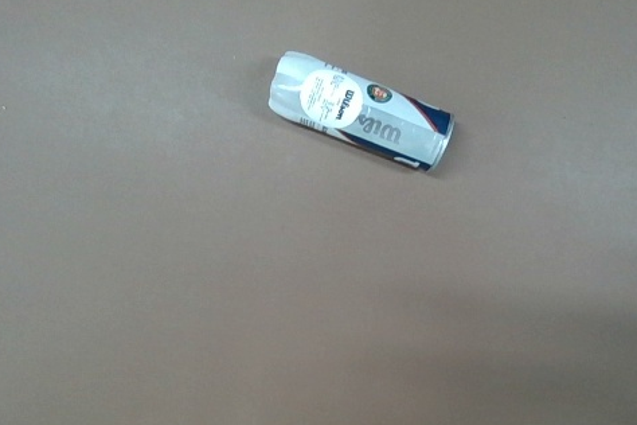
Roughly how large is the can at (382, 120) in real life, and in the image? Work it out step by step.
Actual size ≈ 20.8 cm
Edge pixels: (275, 78), (446, 146)
Size in the image = √((446 - 275)² + (146 - 78)²) = 184 px
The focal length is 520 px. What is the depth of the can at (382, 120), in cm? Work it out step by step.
Distance = focal length · actual size / size in the image = 520 · 20.8 / 184 = 58.8 cm
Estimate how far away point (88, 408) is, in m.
0.717
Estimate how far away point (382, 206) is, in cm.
68.2
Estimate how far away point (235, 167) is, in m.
0.662
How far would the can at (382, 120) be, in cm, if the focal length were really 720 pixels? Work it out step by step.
Distance = focal length · actual size / size in the image = 720 · 20.8 / 184 = 81.4 cm
